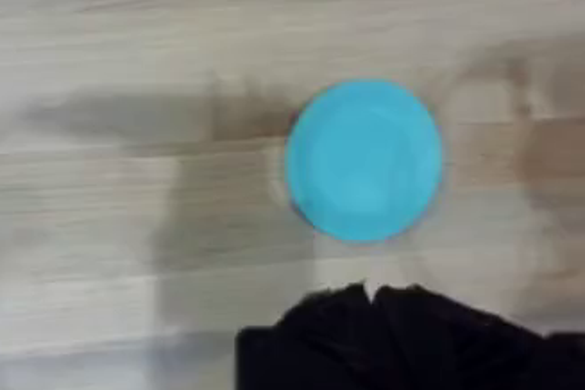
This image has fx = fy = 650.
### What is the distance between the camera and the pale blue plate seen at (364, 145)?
Around 469mm

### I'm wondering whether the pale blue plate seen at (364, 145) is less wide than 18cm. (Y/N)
Y

